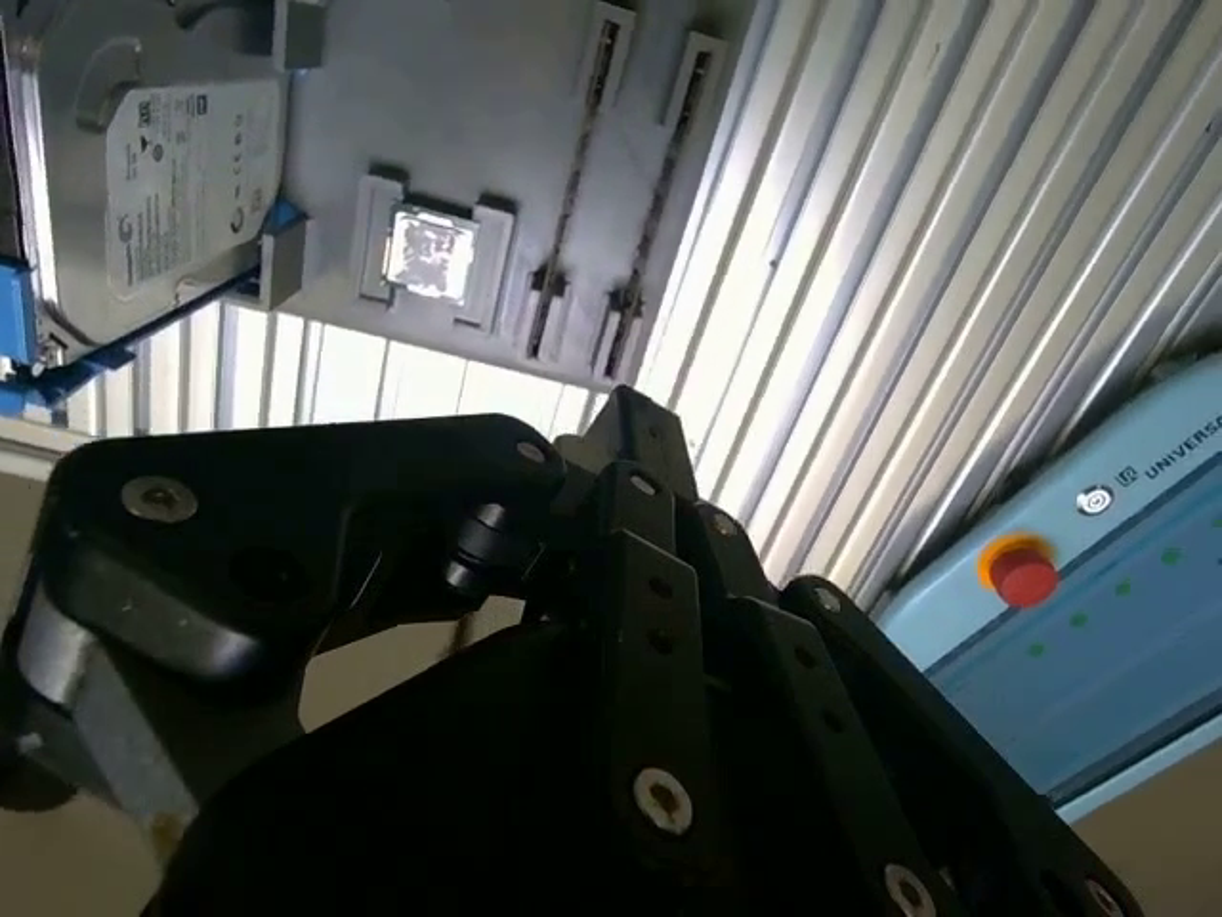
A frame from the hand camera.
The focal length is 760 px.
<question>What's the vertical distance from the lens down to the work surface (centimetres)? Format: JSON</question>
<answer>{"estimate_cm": 34.6}</answer>
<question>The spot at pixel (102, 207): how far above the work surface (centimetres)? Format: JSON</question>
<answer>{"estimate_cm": 13.3}</answer>
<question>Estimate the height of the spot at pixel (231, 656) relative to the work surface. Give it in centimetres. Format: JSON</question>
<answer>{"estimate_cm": 29.7}</answer>
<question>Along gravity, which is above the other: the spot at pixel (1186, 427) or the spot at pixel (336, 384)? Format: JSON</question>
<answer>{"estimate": "spot at pixel (1186, 427)"}</answer>
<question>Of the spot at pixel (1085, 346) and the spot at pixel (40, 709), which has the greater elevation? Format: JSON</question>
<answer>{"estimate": "spot at pixel (40, 709)"}</answer>
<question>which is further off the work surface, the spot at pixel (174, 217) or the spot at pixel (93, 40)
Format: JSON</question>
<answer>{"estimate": "spot at pixel (93, 40)"}</answer>
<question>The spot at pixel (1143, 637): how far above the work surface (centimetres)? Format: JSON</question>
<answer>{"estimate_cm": 2.7}</answer>
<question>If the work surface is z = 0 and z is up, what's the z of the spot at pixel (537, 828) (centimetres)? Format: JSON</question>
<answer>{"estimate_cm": 30.4}</answer>
